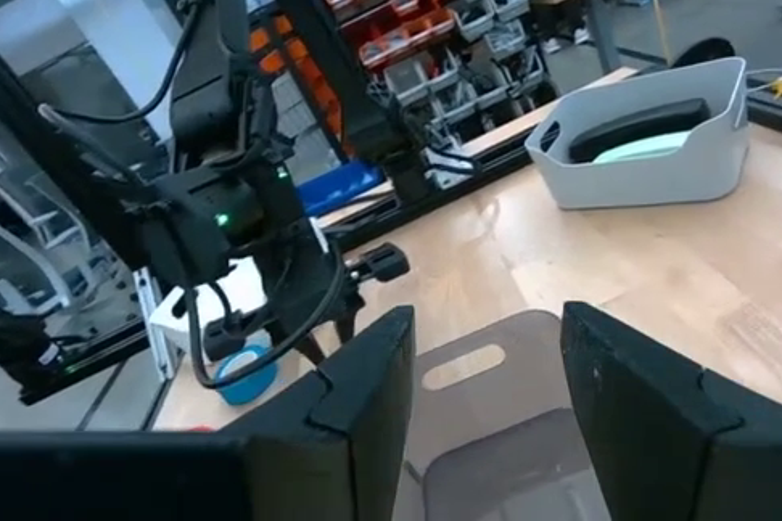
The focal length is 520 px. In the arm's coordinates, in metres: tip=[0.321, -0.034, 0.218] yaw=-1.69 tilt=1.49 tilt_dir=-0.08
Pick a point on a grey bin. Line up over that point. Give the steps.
Grey bin: pixel (644, 159)
Where the gripper would land: below the image
Offset right in the image ~ 0.128 m
Offset up in the image ~ 0.365 m
Image right, in the arm's axes = (cos(yaw), sin(yaw)) = (cos(-1.69), sin(-1.69)) = (-0.119, -0.993)
Image up, in the arm's axes = (-sin(yaw), cos(yaw)) = (0.993, -0.119)
Move = offset right * image right + offset up * image up = 0.128 * (-0.119, -0.993) + 0.365 * (0.993, -0.119) = (0.347, -0.171) m
New position = tip + move = (0.321, -0.034) + (0.347, -0.171) = (0.668, -0.205) m
Distance to move = sqrt(0.347**2 + (-0.171)**2) = 0.387 m
Lined up already (within 0.02 m)? 0.387 >= 0.02, so no
